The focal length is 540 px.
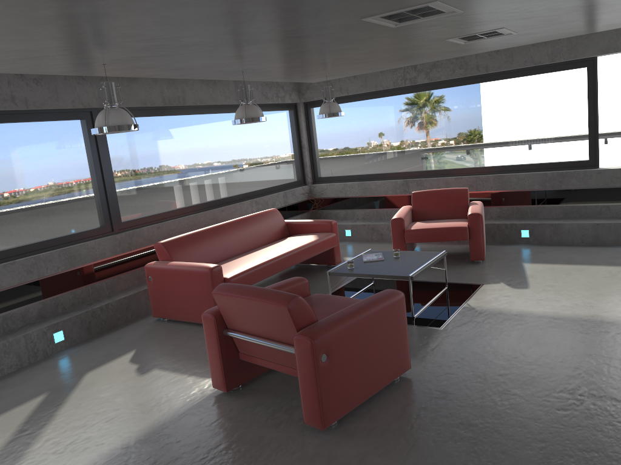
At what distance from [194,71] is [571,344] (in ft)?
14.2

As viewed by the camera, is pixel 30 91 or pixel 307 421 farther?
pixel 30 91

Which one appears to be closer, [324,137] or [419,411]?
[419,411]

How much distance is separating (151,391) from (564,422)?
3012 millimetres

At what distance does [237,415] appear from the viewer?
12.4 feet

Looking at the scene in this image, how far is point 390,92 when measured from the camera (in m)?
8.82

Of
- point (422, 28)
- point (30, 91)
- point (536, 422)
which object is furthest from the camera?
point (30, 91)

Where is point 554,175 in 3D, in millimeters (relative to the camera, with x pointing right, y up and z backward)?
(3461, 813, -7626)

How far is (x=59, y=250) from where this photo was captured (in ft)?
19.1

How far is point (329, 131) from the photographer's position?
965cm

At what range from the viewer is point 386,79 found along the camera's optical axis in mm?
8672

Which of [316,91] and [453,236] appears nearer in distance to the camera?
[453,236]

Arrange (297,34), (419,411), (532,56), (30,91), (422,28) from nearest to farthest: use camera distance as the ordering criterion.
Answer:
1. (419,411)
2. (297,34)
3. (422,28)
4. (30,91)
5. (532,56)

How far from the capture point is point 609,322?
4630mm

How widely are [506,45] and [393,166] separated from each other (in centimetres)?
312

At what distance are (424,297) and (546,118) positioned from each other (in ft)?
12.0

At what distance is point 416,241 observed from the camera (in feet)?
23.0

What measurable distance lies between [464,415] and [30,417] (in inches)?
126

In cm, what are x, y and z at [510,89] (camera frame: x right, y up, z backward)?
(293, 210, -788)

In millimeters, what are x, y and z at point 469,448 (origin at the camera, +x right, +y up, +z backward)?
(912, -1247, -3093)

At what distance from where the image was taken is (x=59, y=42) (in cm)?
347

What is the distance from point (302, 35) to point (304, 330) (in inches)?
91.1

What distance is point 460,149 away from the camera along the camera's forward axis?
333 inches
